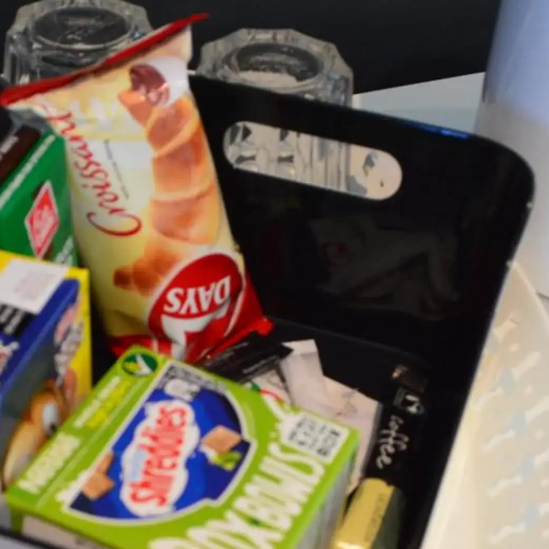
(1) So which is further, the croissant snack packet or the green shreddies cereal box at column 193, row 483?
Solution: croissant snack packet
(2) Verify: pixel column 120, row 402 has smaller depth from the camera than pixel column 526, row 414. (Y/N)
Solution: Y
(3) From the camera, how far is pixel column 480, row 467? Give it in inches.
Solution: 22.8
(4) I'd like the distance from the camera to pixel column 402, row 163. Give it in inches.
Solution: 21.5
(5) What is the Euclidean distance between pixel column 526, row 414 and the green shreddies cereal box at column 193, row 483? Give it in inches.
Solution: 7.5
